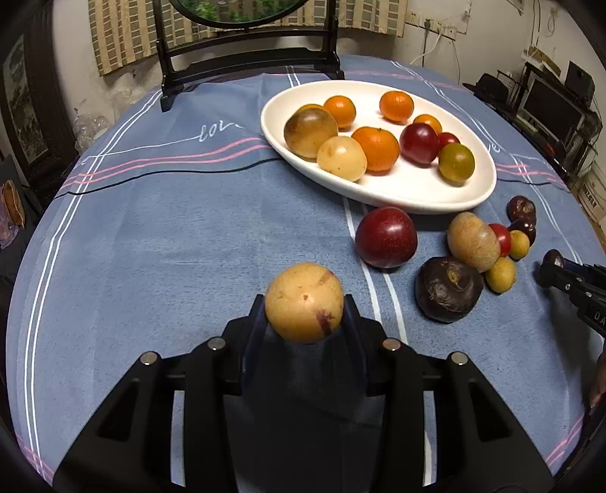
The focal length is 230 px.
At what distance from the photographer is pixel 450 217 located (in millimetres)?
172

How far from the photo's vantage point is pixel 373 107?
0.273 metres

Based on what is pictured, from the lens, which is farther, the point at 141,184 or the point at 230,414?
the point at 141,184

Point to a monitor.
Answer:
(548, 110)

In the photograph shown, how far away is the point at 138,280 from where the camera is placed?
5.26 inches

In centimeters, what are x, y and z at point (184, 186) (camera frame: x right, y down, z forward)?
(-10.5, -4.8, 18.4)

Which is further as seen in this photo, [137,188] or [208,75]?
[208,75]

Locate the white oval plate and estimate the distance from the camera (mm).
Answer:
[416, 191], 182 mm

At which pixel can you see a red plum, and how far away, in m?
(386,236), 0.124 m

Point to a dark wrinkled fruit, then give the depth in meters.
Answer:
(448,289), 0.113 meters

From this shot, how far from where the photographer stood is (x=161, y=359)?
0.065 metres

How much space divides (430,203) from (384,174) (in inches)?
2.70

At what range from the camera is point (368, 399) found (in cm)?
9.8

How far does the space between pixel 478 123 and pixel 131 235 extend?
1.729 feet

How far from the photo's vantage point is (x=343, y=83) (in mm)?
272

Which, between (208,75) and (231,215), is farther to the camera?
(208,75)

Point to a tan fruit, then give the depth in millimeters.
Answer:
(473, 241), 120 millimeters

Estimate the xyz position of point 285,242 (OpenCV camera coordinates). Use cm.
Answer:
(-1.2, 0.1, 15.5)

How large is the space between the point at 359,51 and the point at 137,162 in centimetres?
111.3

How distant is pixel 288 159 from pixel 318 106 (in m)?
0.085

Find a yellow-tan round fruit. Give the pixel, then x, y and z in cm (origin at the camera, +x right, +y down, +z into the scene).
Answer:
(303, 302), at (0.0, 2.7, 9.9)

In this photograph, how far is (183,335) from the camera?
4.55 inches

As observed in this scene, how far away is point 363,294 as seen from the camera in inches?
5.29
